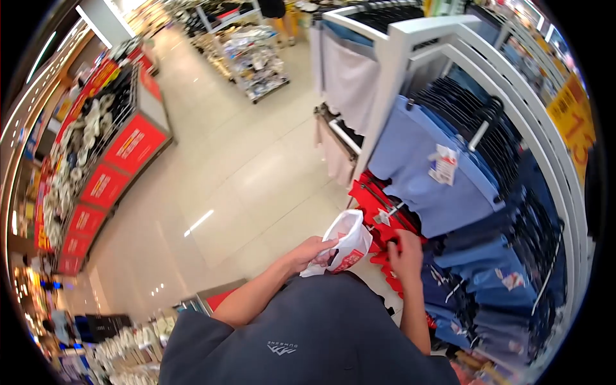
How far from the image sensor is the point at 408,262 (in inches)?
15.19

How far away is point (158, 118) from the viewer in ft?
4.97

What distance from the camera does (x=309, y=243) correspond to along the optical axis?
457 millimetres

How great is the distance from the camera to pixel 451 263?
47.1 centimetres

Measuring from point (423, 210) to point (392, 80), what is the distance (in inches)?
14.32

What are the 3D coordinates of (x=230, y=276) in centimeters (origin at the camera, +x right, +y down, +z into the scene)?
(-64.7, 80.7, 166.4)

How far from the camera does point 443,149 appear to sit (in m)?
0.29

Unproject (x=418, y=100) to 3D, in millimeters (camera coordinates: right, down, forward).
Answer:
(220, -167, 288)

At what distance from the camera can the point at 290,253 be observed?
17.06 inches

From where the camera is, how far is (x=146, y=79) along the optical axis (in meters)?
1.56

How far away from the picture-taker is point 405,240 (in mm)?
421

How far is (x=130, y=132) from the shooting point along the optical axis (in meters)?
1.30

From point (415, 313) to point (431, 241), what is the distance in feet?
1.02

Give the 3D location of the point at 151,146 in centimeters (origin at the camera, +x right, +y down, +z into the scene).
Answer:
(-155.1, -46.8, 160.9)
